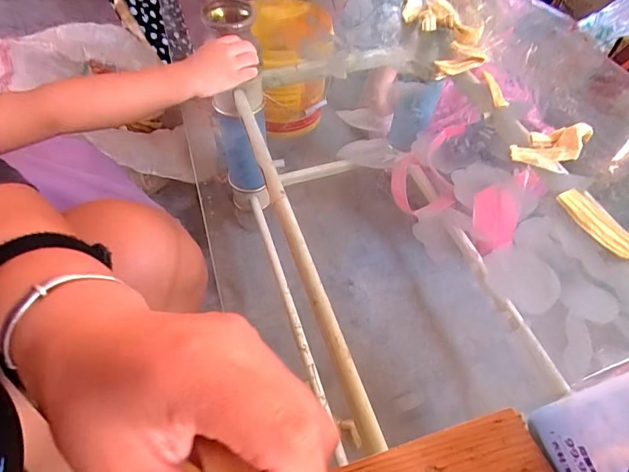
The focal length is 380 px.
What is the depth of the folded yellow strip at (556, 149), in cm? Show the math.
Opposite edges: (509, 151), (592, 134)
True span ≈ 7.8 cm
Span in the image = √((592 − 509)² + (151 − 134)²) = 85 px
Distance = focal length × true span ÷ span in the image = 380 × 7.8 ÷ 85 = 34.9 cm
